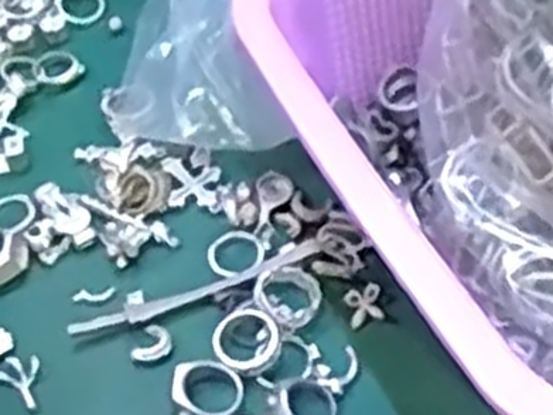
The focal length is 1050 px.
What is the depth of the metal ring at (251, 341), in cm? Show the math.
Endpoints: (211, 341), (283, 340)
Actual size ≈ 2.5 cm
Size in pixels = √((283 − 211)² + (341 − 340)²) = 72 px
Distance from the camera = focal length × actual size / size in pixels = 1050 × 2.5 / 72 = 36.5 cm
